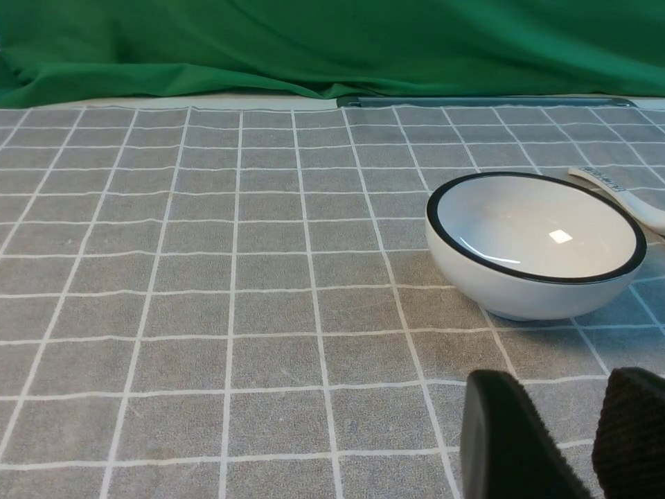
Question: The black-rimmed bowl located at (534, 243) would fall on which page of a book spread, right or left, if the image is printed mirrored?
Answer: left

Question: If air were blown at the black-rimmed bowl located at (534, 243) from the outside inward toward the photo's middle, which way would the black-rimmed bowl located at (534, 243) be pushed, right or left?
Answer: left

